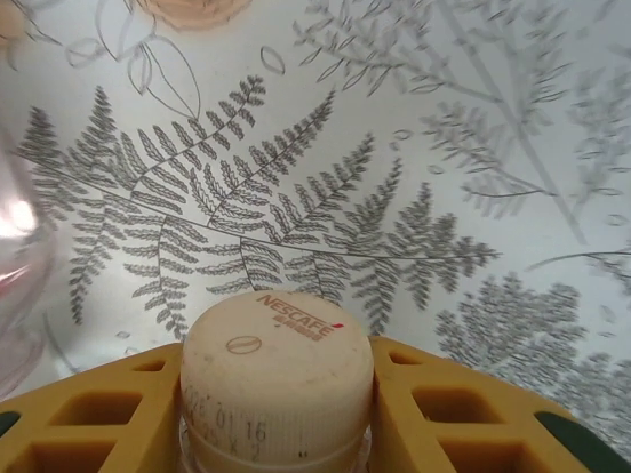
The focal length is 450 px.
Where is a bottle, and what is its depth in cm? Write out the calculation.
Pixel: (278, 363)
Edge pixels: (181, 382), (372, 382)
Span in pixels = 372 - 181 = 191 px
Physical span ≈ 3.1 cm
Distance = focal length * physical span / span in pixels = 450 * 3.1 / 191 = 7.3 cm
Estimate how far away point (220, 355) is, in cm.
7.1
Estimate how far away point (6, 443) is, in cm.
5.7
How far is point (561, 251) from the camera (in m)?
0.16
